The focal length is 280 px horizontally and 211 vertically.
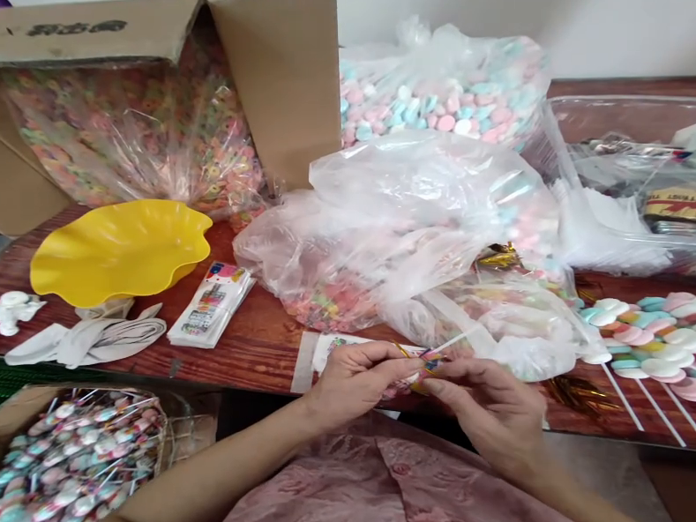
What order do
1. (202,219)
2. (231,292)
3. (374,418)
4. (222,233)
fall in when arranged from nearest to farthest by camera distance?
1. (374,418)
2. (231,292)
3. (202,219)
4. (222,233)

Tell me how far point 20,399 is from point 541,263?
1012 millimetres

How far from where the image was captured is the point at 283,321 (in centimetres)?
37.9

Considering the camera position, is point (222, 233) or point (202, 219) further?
point (222, 233)

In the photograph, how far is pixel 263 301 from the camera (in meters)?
0.404

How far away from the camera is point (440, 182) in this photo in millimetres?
356

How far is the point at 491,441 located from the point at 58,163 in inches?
30.59

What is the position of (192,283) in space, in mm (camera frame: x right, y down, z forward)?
(-259, 49, 428)

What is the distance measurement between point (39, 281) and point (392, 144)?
522 millimetres

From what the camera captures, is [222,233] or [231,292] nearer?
[231,292]

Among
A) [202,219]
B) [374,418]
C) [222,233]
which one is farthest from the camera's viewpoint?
[222,233]

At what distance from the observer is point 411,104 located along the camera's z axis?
1.616 feet

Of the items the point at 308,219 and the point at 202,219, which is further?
the point at 202,219

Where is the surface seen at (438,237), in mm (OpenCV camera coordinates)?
(120, -38, 403)

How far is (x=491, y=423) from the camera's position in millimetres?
211

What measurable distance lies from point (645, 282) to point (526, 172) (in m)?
0.284

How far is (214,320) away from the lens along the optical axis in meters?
0.339

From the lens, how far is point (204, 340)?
0.320 metres

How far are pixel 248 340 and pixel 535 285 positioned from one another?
39.3 cm

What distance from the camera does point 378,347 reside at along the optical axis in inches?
9.94

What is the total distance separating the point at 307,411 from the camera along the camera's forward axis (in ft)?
0.714

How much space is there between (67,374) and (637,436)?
1121mm

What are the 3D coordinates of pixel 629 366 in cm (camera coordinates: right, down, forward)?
(33.2, 17.0, 35.5)
